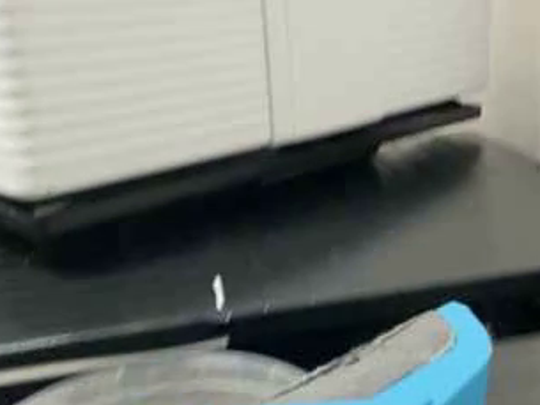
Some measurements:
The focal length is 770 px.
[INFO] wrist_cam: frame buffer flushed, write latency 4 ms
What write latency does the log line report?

4 ms

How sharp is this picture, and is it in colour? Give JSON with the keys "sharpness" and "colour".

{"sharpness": "somewhat blurry", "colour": true}

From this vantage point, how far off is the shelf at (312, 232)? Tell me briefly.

It's about 362 millimetres away.

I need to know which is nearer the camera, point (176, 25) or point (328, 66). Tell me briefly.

Should be point (176, 25).

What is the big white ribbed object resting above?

A dark, flat surface

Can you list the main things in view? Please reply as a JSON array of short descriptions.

["white ribbed box-like object", "dark flat surface", "clear round object", "blue and grey gripper part"]

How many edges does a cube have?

12 edges

